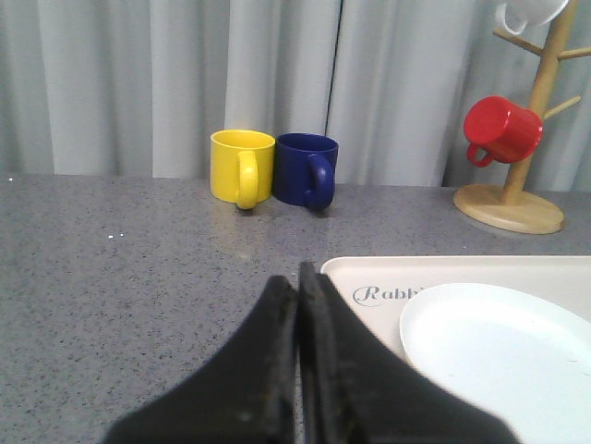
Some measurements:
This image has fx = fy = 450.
which is deeper the red mug at pixel 501,129 or the plate at pixel 508,351
=> The red mug
Before the grasp: does the yellow mug at pixel 243,153 fit within a 7 cm grip aperture?
=> No
what depth is the blue mug at pixel 305,164 at
=> 59.3 cm
